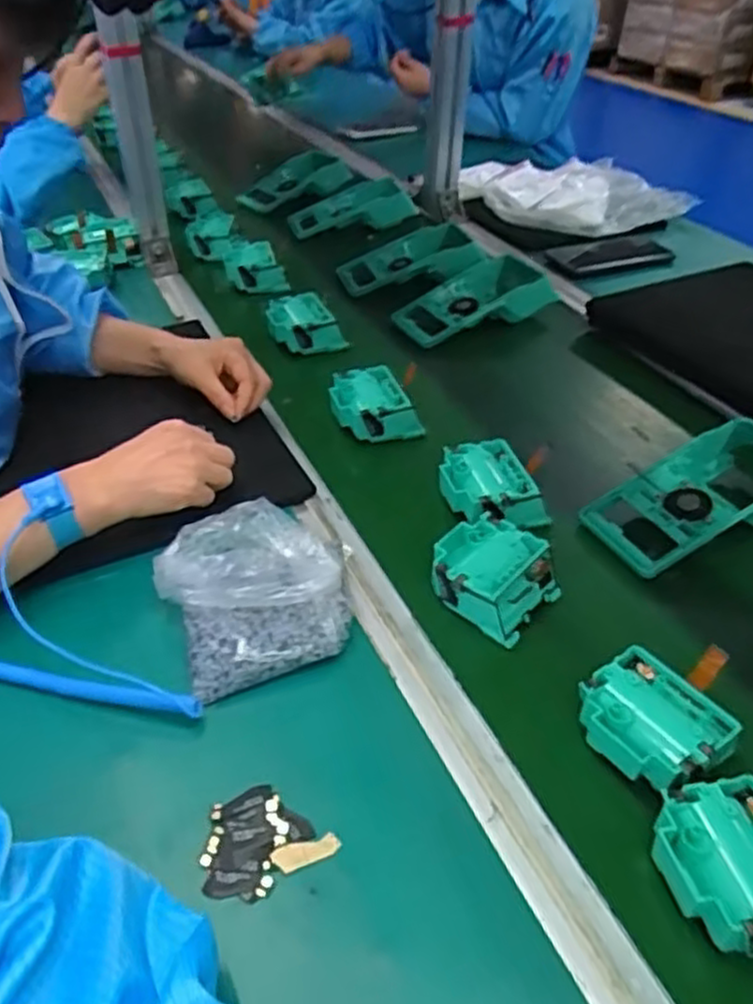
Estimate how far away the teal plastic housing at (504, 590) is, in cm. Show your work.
Edges: (439, 539), (528, 621)
True span ≈ 9.0 cm
Span in the image = √((528 - 439)² + (621 - 539)²) = 121 px
Focal length ≈ 750 px
Depth = focal length · true span / span in the image = 750 · 9.0 / 121 = 55.8 cm
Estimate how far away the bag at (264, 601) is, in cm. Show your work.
Edges: (182, 620), (343, 558)
True span ≈ 12.3 cm
Span in the image = √((343 - 182)² + (620 - 558)²) = 173 px
Depth = focal length · true span / span in the image = 750 · 12.3 / 173 = 53.3 cm
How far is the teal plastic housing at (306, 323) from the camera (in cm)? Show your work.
Edges: (267, 326), (339, 326)
True span ≈ 8.4 cm
Span in the image = 339 - 267 = 72 px
Depth = focal length · true span / span in the image = 750 · 8.4 / 72 = 87.5 cm
